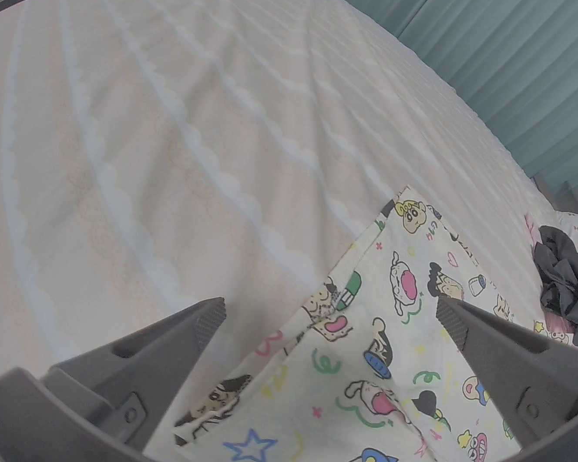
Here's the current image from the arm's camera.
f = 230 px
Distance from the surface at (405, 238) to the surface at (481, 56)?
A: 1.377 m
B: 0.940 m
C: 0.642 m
A
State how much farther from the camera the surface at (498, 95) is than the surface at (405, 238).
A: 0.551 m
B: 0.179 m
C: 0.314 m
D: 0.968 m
A
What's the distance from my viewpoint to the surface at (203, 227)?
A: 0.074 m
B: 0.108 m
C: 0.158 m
C
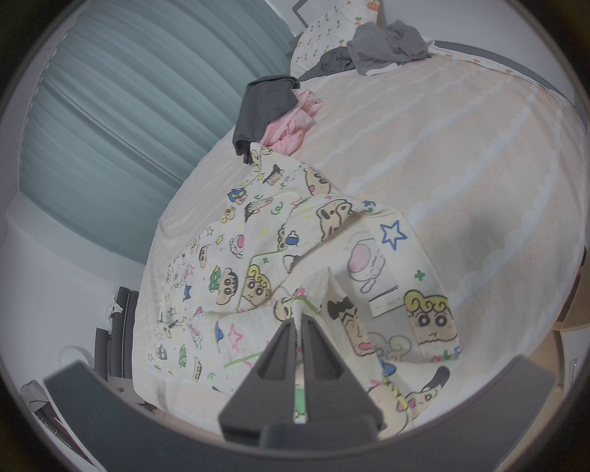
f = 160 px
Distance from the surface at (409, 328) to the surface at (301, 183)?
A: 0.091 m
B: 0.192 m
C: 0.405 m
B
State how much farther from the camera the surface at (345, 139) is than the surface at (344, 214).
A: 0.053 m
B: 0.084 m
B
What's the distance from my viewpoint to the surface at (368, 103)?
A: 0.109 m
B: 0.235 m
B
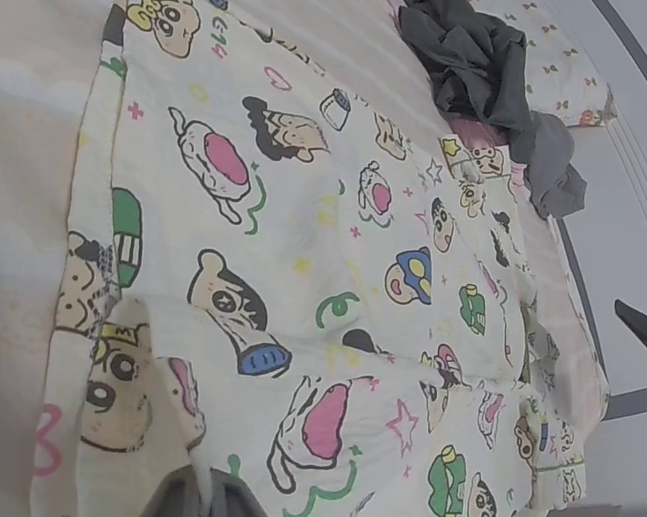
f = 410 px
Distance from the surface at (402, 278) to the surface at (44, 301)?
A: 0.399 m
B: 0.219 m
B
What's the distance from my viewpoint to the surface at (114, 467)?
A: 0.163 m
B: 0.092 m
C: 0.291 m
B
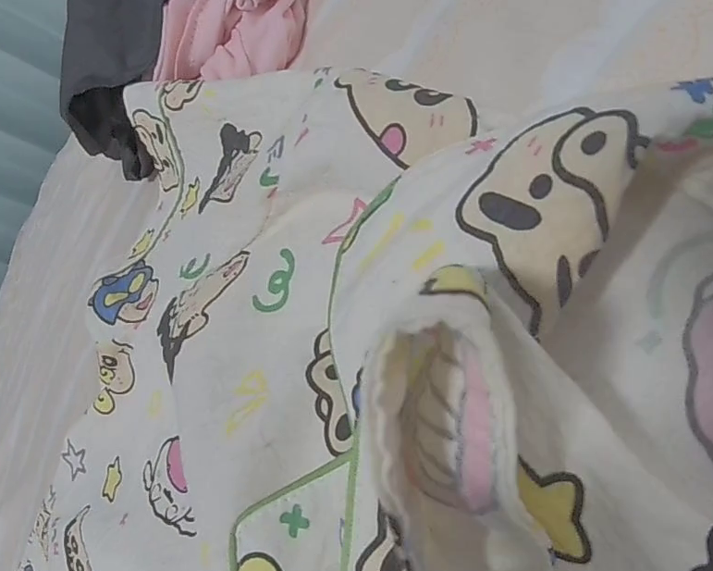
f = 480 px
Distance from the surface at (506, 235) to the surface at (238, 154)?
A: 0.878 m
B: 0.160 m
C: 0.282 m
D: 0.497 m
B
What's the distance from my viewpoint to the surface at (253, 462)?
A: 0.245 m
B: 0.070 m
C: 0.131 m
C
